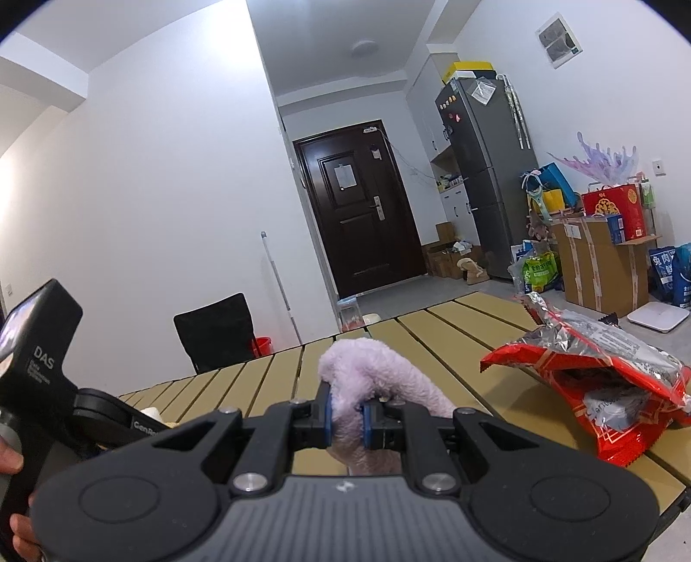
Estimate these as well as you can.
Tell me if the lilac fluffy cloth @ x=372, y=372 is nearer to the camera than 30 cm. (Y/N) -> Y
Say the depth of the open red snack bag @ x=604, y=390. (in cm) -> 15.2 cm
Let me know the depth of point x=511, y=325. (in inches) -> 15.2 in
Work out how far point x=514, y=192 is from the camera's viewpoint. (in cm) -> 221.9 cm
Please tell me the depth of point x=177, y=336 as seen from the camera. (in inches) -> 70.6 in
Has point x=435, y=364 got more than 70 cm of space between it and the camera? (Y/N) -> N
